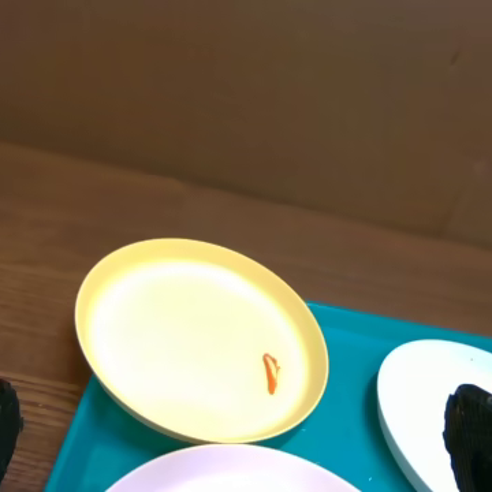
[request] How far does the white plate near (427, 366) sit from the gripper fingertips (centimetres)?
[reply] 31.8 cm
[request] How far do I need to slide sideways to line up with the tray near (111, 443) (centimetres)?
[reply] left 7.0 cm
[request] Looking at this photo, what's the depth of the tray near (111, 443) (centimetres)?
[reply] 25.8 cm
[request] Vertical misalignment, gripper frame, to the tray near (111, 443): how much and which way (centimetres)?
[reply] down 14.4 cm
